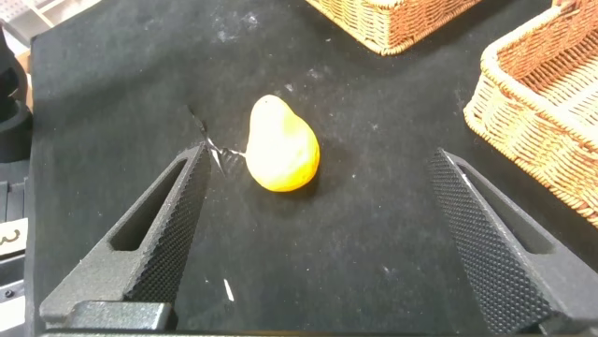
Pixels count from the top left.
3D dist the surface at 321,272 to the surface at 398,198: 9.2 centimetres
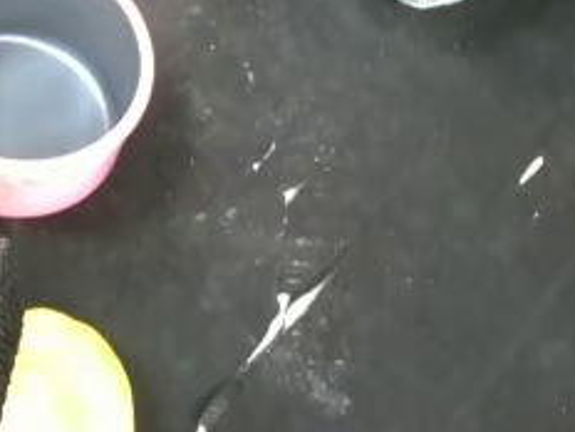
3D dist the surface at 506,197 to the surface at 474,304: 6.0 centimetres
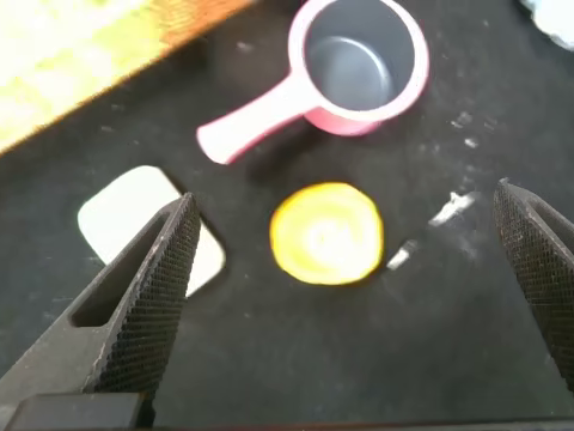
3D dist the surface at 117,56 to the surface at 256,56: 9.6 centimetres
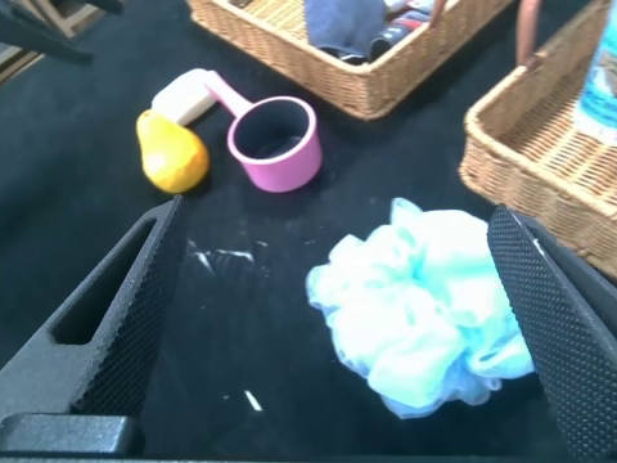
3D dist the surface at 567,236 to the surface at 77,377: 35.6 centimetres
